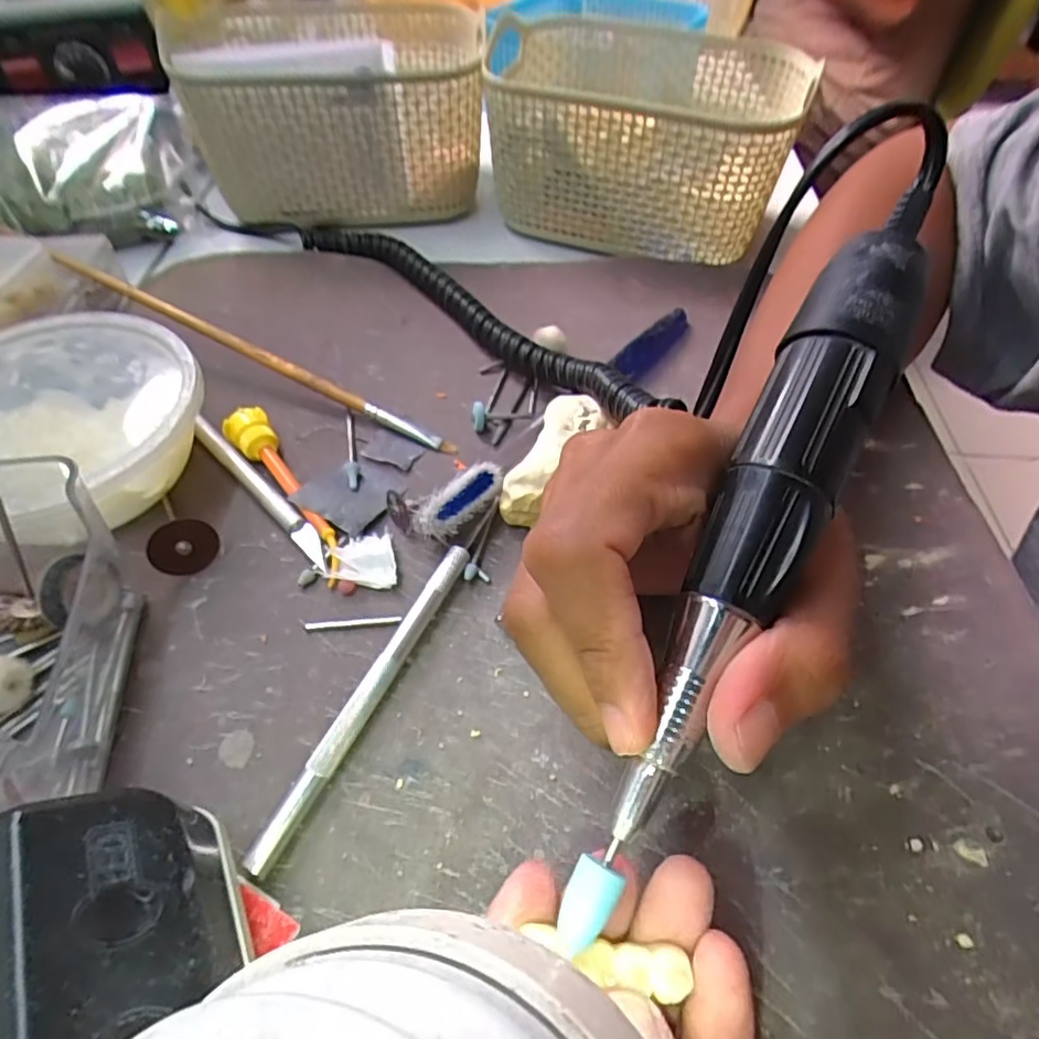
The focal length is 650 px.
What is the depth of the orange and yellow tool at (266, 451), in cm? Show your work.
Edge pixels: (223, 419), (337, 580)
Real span across the view ≈ 7.7 cm
Span in pixels = sqrt((337 - 223)^2 + (580 - 419)^2) = 197 px
Distance from the camera = focal length * real span / span in pixels = 650 * 7.7 / 197 = 25.4 cm
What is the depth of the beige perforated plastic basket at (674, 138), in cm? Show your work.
Edge pixels: (483, 87), (819, 87)
Real span across the view ≈ 20.0 cm
Span in pixels = 819 - 483 = 336 px
Distance from the camera = focal length * real span / span in pixels = 650 * 20.0 / 336 = 38.7 cm
